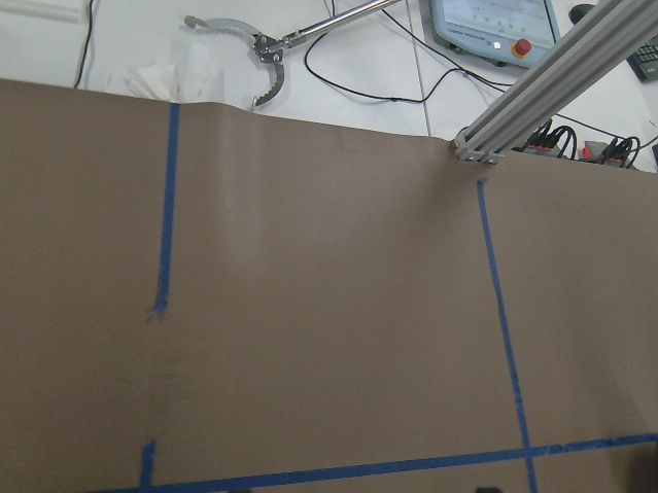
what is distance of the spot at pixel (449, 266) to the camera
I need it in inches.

About 22.8 inches

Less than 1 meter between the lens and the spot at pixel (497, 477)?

Yes

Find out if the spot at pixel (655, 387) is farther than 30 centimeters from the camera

Yes

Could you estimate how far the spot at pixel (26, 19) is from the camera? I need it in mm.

About 565 millimeters

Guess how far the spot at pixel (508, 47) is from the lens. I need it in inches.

About 35.0 inches

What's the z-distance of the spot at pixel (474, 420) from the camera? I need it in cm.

About 52.5 centimeters

